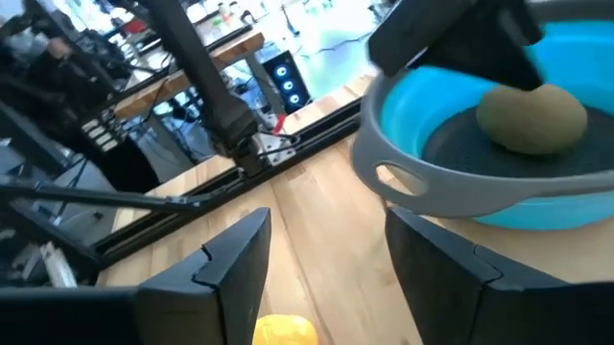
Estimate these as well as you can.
depth reading for the olive-green oval fruit at pixel 532,114: 0.22m
farther target (point 134,168, point 320,44): point 320,44
more distant: point 103,114 or point 311,216: point 103,114
point 153,118 depth from viewpoint: 1.51m
point 275,94 depth value: 1.63m
